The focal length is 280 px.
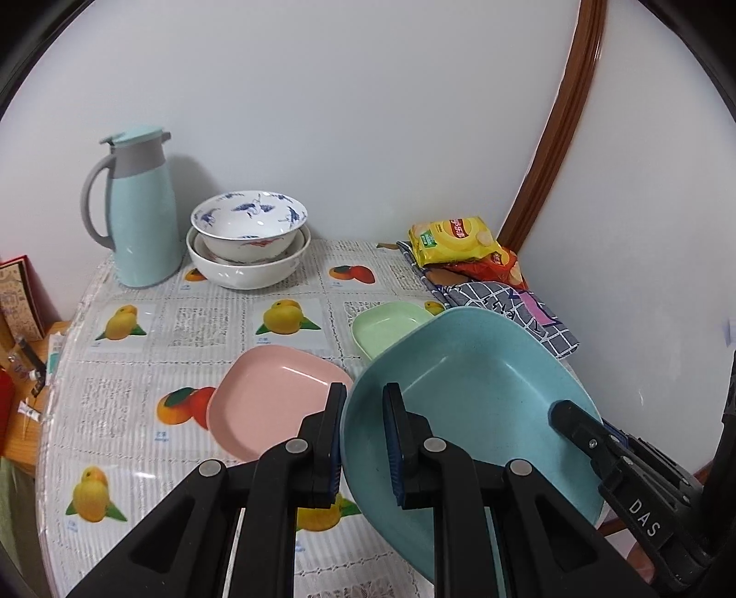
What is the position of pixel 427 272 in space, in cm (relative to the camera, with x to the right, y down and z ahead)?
(12.5, -9.4, 54.2)

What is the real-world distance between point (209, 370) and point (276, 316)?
11.8cm

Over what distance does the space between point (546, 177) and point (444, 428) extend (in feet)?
2.473

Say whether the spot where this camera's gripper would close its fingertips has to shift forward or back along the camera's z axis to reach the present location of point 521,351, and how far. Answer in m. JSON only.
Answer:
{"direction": "forward", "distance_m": 0.026}

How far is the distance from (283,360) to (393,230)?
0.424 meters

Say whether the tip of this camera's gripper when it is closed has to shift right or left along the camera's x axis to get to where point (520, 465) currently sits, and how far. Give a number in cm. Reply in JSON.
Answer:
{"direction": "right", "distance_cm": 4.7}

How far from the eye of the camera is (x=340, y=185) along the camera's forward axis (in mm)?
503

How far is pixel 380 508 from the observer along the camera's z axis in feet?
0.297

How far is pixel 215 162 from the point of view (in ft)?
1.255

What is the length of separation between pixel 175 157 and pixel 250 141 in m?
0.137

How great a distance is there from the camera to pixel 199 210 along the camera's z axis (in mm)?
359

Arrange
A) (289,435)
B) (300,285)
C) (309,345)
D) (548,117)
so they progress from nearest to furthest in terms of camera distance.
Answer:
(289,435) → (309,345) → (300,285) → (548,117)

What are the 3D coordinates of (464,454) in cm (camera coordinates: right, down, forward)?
(3.0, 4.0, 7.3)

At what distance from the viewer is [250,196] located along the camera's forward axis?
0.433m

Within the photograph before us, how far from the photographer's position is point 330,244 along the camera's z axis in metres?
0.556

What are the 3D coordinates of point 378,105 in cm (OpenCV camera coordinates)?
(2.8, -39.0, 40.4)

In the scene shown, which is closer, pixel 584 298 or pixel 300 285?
pixel 300 285

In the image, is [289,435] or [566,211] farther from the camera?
[566,211]

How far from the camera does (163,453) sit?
20.8cm

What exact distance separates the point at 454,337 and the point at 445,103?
1.739 ft

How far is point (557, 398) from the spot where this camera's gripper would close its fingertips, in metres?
0.124

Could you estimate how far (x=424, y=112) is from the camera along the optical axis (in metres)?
0.434

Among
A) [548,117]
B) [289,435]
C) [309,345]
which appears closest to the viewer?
[289,435]

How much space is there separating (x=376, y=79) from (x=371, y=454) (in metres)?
0.545

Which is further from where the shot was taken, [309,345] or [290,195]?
[290,195]

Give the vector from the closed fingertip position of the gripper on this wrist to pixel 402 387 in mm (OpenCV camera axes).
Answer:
(20, -1, 7)

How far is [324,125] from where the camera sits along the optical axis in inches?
16.02
